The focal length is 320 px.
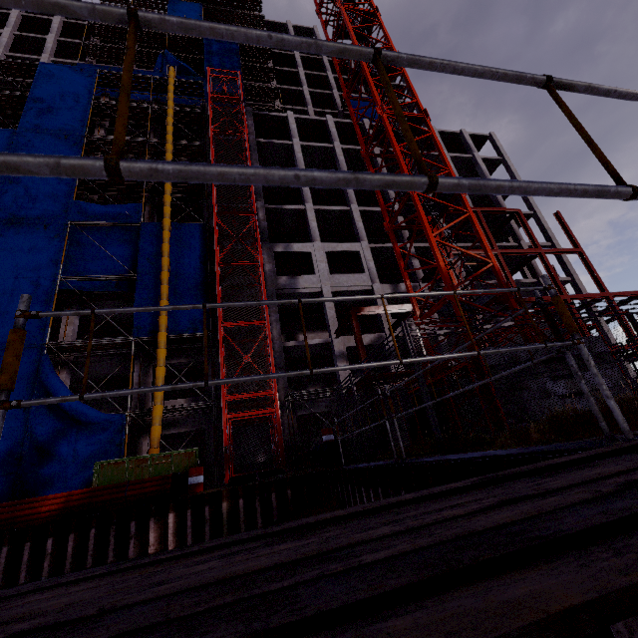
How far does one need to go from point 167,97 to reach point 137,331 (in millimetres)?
20121

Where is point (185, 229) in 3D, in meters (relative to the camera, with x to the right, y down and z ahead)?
(-8.73, -5.85, 20.92)

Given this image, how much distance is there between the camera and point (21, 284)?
17.3 meters

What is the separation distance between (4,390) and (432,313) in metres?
12.3

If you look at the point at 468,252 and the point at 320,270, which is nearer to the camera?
the point at 468,252

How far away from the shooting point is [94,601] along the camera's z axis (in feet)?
2.88

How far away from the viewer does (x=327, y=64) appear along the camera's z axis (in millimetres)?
44094

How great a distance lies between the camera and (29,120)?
22.2 metres

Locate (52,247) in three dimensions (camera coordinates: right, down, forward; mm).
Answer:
(-15491, -4141, 18531)

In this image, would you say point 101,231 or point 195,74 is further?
point 195,74

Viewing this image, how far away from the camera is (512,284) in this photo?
71.6 ft

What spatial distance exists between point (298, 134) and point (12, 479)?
3464cm

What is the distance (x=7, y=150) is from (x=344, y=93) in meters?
22.1

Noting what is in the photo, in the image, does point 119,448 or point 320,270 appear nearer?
point 119,448

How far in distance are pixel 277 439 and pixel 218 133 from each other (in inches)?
881

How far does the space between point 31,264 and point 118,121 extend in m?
23.5

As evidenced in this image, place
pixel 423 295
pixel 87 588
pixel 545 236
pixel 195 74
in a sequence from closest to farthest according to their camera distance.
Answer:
pixel 87 588, pixel 423 295, pixel 545 236, pixel 195 74

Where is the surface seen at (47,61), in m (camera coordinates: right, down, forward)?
(-28.39, -26.94, 33.34)

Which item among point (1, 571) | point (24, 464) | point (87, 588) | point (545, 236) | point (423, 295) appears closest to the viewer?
point (87, 588)

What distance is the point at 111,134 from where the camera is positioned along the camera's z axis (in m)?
26.4

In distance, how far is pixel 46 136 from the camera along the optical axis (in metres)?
21.9

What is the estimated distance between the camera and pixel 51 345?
16.5 metres

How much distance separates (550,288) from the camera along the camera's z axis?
2.73 meters
